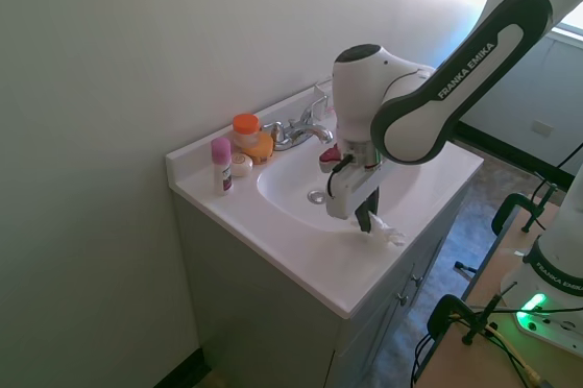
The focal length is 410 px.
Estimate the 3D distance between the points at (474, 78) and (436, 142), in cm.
8.9
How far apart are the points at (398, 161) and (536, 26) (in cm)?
22.1
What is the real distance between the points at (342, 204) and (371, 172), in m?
0.093
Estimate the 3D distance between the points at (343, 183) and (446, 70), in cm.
24.1
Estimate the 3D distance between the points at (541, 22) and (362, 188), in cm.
36.0
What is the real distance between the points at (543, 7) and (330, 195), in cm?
38.5
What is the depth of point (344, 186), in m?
0.653
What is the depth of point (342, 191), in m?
0.653
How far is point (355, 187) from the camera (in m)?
0.686
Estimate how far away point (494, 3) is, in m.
0.458
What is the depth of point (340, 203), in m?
0.665
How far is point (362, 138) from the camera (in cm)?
64.2
